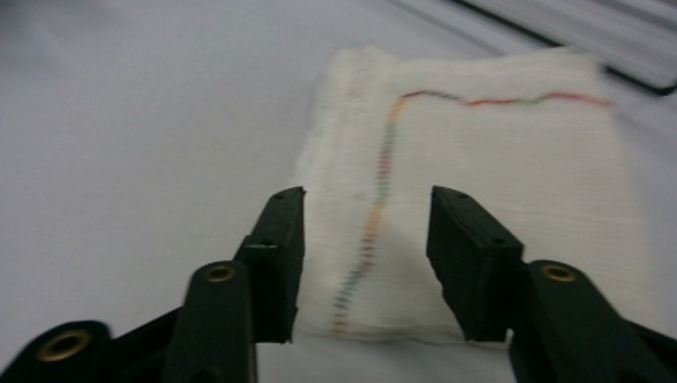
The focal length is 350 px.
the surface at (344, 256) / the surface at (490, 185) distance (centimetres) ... 7.3
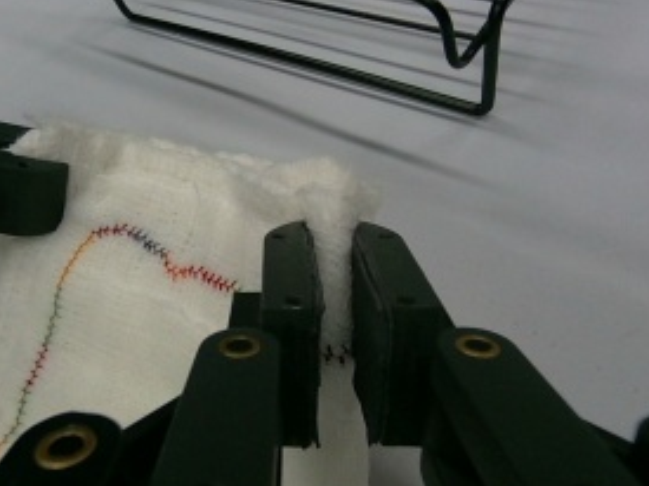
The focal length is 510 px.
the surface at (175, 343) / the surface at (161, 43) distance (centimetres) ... 17.9
